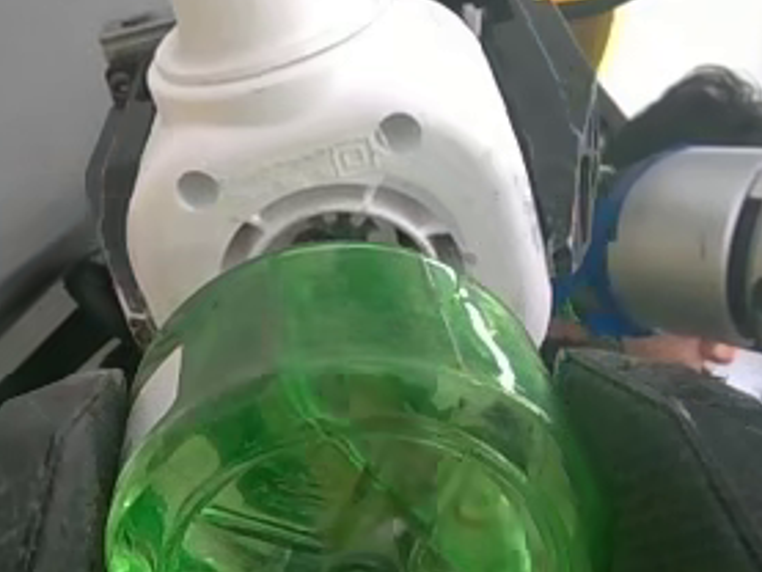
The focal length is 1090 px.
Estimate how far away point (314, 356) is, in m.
0.096
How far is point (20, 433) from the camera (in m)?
0.085
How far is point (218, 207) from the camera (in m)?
0.133
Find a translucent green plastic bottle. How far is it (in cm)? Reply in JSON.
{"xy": [350, 537], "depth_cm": 9.5}
